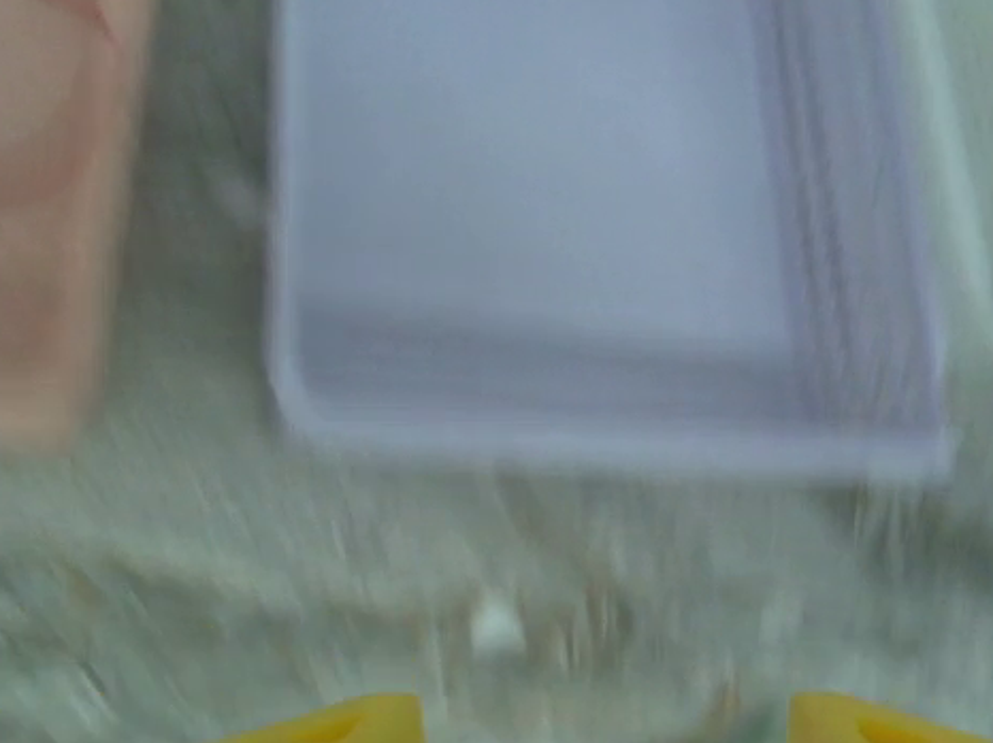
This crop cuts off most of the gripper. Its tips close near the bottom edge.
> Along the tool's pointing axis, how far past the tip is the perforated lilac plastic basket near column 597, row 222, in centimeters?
About 30.7cm
